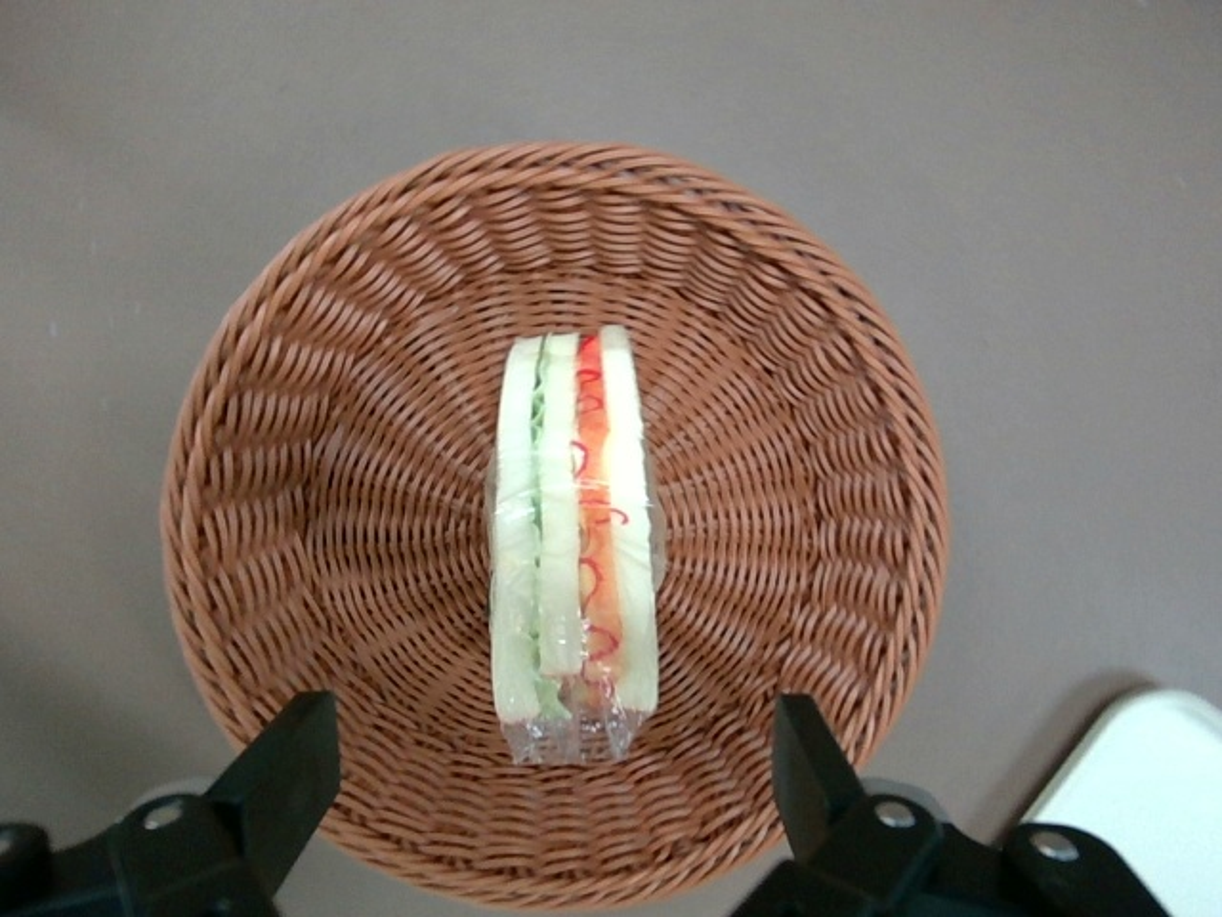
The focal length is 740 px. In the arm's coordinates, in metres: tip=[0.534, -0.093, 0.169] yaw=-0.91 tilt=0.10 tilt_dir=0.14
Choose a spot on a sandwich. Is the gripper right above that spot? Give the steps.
Sandwich: at (575, 554)
Where the gripper would land: (564, 641)
Error right in the picture: about 0.004 m
Error up in the picture: about 0.021 m
Picture right, in the arm's axes = (cos(yaw), sin(yaw)) = (cos(-0.91), sin(-0.91)) = (0.614, -0.790)
Picture up, in the arm's axes = (-sin(yaw), cos(yaw)) = (0.790, 0.614)
Move = error right * picture right + error up * picture up = 0.004 * (0.614, -0.790) + 0.021 * (0.790, 0.614) = (0.019, 0.010) m
Goal = tip + move = (0.534, -0.093) + (0.019, 0.010) = (0.553, -0.083) m
Distance to move = sqrt(0.019^2 + 0.010^2) = 0.021 m
Lined up (within 0.02 m)? 0.021 >= 0.02, so no
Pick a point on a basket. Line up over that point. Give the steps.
Basket: at (289, 402)
Where the gripper would land: (564, 641)
Error right in the picture: about -0.108 m
Error up in the picture: about 0.070 m
Picture right, in the arm's axes = (cos(yaw), sin(yaw)) = (cos(-0.91), sin(-0.91)) = (0.614, -0.790)
Picture up, in the arm's axes = (-sin(yaw), cos(yaw)) = (0.790, 0.614)
Move = error right * picture right + error up * picture up = -0.108 * (0.614, -0.790) + 0.070 * (0.790, 0.614) = (-0.011, 0.128) m
Goal = tip + move = (0.534, -0.093) + (-0.011, 0.128) = (0.523, 0.035) m
Distance to move = sqrt((-0.011)^2 + 0.128^2) = 0.128 m
Already lined up (within 0.02 m)? 0.128 >= 0.02, so no
